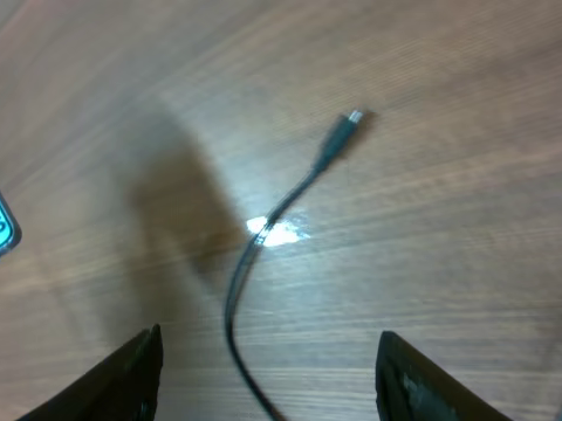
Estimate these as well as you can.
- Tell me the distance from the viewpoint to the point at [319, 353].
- 0.214 meters
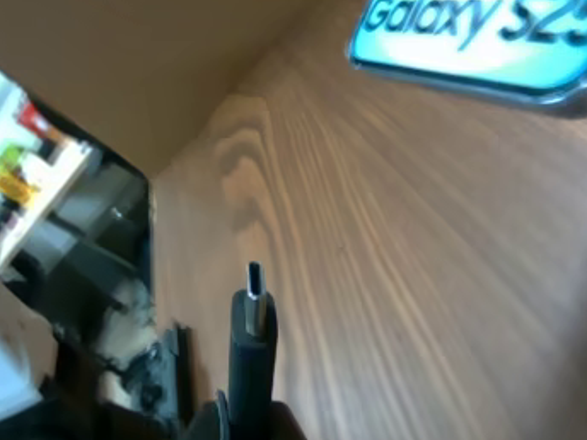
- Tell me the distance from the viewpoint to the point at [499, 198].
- 0.364 meters
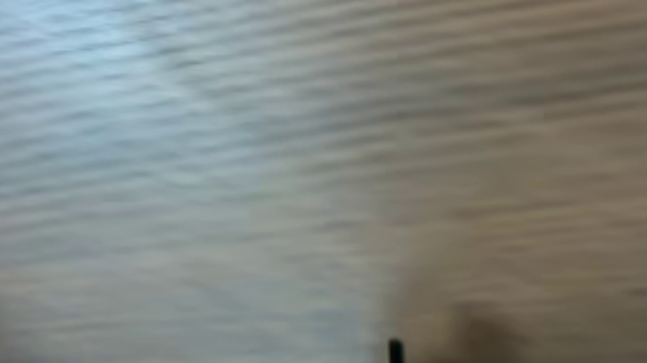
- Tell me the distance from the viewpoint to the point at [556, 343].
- 0.094 meters
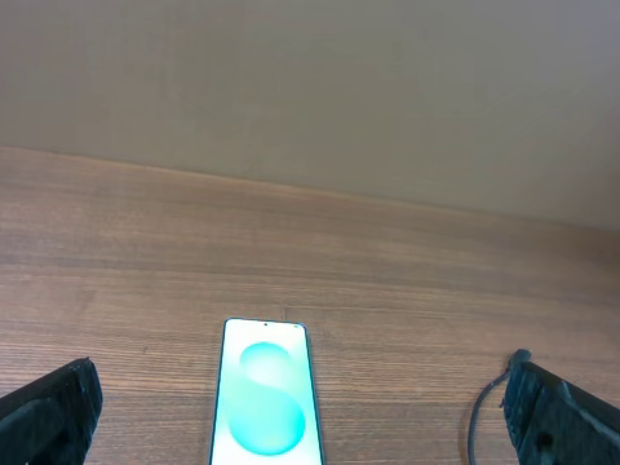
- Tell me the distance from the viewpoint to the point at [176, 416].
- 0.271 meters
